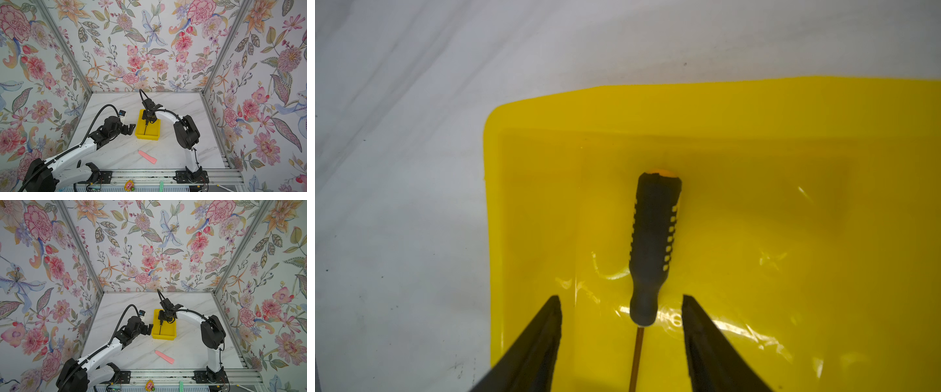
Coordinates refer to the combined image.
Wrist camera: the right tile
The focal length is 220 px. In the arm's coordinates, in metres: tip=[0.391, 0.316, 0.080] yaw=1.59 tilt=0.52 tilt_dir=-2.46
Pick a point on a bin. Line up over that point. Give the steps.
Bin: at (755, 101)
Spot straight below the gripper: (641, 285)
Error right in the picture ≈ 0.044 m
Error up in the picture ≈ 0.076 m
Picture right, in the arm's axes = (cos(yaw), sin(yaw)) = (cos(1.59), sin(1.59)) = (-0.019, 1.000)
Picture up, in the arm's axes = (-sin(yaw), cos(yaw)) = (-1.000, -0.019)
Move = error right * picture right + error up * picture up = 0.044 * (-0.019, 1.000) + 0.076 * (-1.000, -0.019) = (-0.077, 0.043) m
Goal = tip + move = (0.391, 0.316) + (-0.077, 0.043) = (0.314, 0.359) m
Length of the move = sqrt((-0.077)^2 + 0.043^2) = 0.088 m
Lined up to begin with (within 0.02 m)? 0.088 >= 0.02, so no
